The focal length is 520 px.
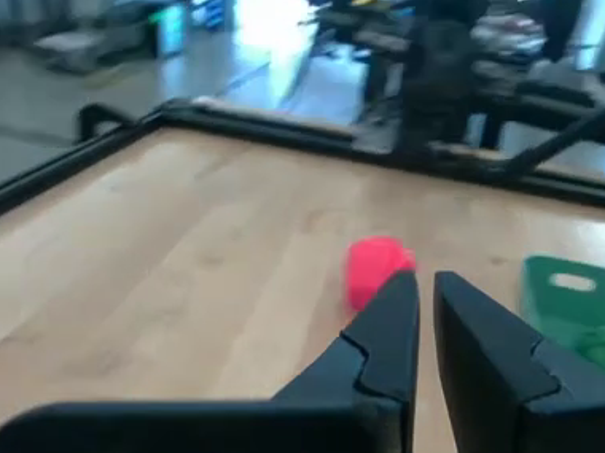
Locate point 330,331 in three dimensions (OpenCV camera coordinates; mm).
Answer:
(23, 81, 402)

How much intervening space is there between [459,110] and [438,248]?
0.265m

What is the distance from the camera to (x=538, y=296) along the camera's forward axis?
42.3 cm

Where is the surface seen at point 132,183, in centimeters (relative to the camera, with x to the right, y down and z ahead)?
(-18.7, -4.9, 61.1)

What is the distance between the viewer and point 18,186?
544 mm

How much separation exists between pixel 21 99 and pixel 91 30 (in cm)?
120.7

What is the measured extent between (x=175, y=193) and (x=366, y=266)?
0.897ft

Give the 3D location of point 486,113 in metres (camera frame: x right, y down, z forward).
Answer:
(0.414, -0.255, 1.108)

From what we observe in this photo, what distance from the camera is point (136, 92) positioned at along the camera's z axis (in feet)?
13.419

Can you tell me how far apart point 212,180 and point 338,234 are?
7.23 inches

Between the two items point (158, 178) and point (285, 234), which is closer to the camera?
point (285, 234)

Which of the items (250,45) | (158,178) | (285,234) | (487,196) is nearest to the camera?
(285,234)

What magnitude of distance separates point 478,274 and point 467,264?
0.018 metres

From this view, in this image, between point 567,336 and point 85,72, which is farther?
point 85,72

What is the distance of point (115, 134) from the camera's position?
0.707 meters

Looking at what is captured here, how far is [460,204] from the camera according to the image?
2.126 feet

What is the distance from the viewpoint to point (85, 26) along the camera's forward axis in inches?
179.86

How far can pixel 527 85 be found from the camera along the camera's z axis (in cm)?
106.8

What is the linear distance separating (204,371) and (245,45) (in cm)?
488.0

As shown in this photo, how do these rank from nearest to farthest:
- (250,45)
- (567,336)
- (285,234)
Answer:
(567,336), (285,234), (250,45)

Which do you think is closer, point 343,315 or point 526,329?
point 526,329

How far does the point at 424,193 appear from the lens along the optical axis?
670mm

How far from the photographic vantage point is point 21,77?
412.0 cm
